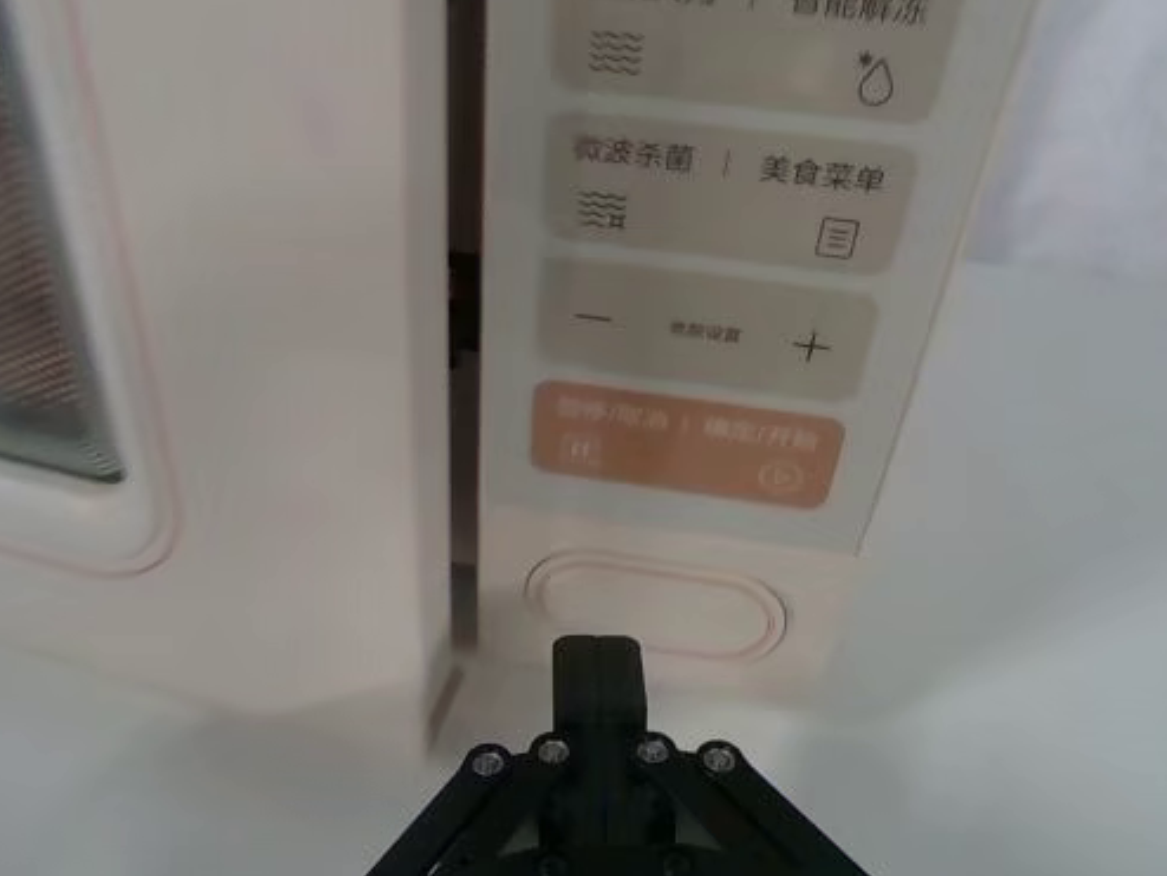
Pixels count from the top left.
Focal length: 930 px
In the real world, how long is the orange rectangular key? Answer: Roughly 5.8 cm
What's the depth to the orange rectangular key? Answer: Roughly 17.9 cm
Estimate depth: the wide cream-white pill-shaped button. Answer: Roughly 20.4 cm
